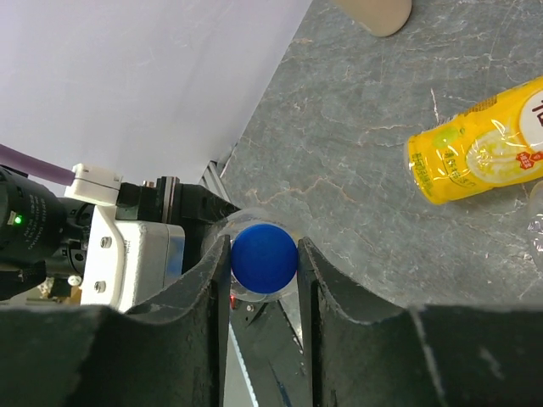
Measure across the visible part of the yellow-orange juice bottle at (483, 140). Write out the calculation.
Actual span ≈ 6.4 cm
Opposite edges: (470, 109), (502, 186)
Span in pixels = √((502 - 470)² + (186 - 109)²) = 83 px
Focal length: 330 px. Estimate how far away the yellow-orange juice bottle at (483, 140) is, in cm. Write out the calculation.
Depth = focal length · actual span / span in pixels = 330 · 6.4 / 83 = 25.4 cm
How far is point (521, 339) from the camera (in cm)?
3.2
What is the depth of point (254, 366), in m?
0.485
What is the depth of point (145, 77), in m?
0.635
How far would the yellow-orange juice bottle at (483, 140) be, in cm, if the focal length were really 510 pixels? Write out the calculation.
Depth = focal length · actual span / span in pixels = 510 · 6.4 / 83 = 39.3 cm
